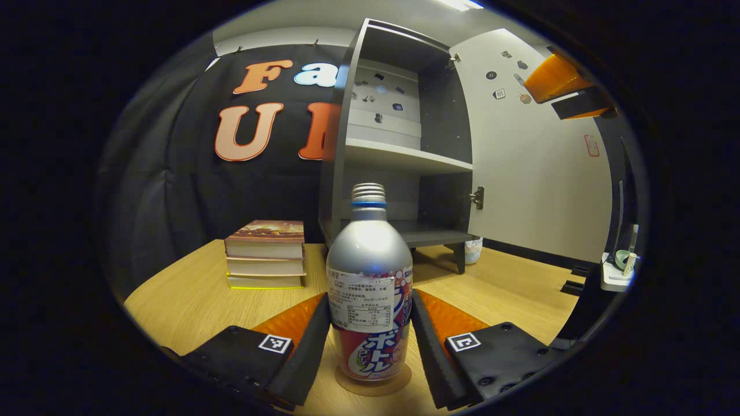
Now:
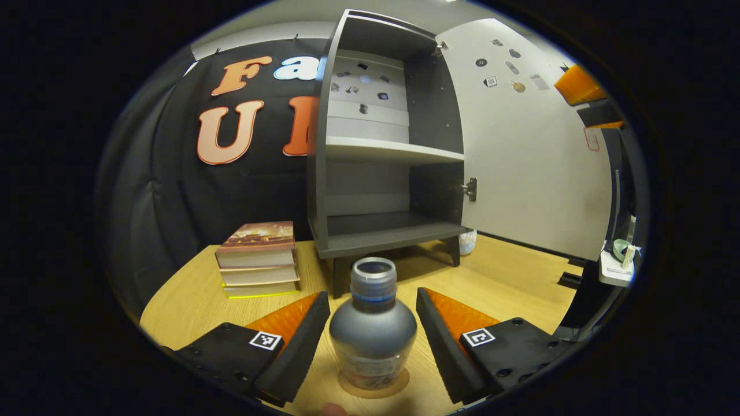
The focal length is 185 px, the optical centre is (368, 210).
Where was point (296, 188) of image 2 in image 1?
[309, 190]
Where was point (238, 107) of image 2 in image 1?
[258, 108]
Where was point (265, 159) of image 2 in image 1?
[280, 160]
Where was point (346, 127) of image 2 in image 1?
[361, 135]
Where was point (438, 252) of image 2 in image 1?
[444, 261]
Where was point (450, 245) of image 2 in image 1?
[455, 254]
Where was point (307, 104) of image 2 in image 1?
[325, 111]
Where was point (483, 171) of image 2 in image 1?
[490, 180]
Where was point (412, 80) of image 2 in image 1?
[426, 92]
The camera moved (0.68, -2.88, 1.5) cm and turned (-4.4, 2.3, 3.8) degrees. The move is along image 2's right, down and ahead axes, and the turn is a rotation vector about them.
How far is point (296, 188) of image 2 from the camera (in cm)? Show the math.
Same point in image 1: (309, 190)
Lens distortion: small
With the camera's turn undone = (309, 190) rotated by (4.4, -2.3, -3.8) degrees = (298, 179)
Parallax in y = 179 − 188 = -9 px, too small to triangulate
Estimated depth ≈ 67.3 cm
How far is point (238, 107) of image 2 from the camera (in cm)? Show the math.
Same point in image 1: (258, 108)
Lens distortion: too large to triangulate
Estimated depth ≈ 51.4 cm
